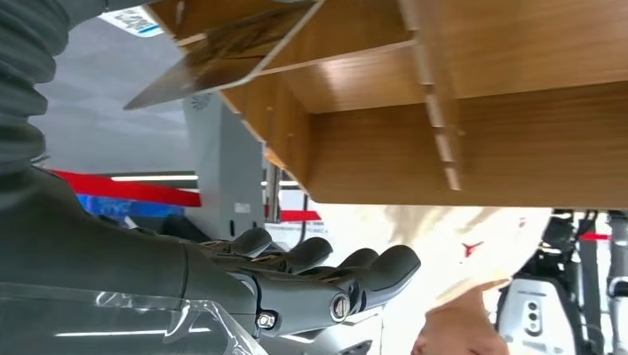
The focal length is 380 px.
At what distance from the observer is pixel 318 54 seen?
0.497ft

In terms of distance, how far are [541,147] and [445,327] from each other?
0.627 meters

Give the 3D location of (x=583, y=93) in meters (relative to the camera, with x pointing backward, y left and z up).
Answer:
(-0.193, -0.134, 0.042)

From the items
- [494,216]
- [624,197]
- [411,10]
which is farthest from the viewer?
[494,216]

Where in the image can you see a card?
(218, 51)

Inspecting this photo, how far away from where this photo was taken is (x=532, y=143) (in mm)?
199

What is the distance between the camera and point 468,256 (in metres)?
0.731

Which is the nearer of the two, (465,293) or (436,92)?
(436,92)

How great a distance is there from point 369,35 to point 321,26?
2.3 centimetres

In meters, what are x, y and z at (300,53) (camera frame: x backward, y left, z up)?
(-0.155, 0.006, 0.051)

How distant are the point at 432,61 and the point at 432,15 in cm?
2.1

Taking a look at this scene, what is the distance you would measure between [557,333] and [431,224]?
4.010 feet

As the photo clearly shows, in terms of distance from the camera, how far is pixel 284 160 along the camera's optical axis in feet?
0.777

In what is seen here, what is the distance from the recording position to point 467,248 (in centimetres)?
72.2

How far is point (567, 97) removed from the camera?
196 millimetres

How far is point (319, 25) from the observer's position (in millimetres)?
156

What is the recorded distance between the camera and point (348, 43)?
0.480ft

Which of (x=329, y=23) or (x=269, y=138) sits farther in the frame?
(x=269, y=138)
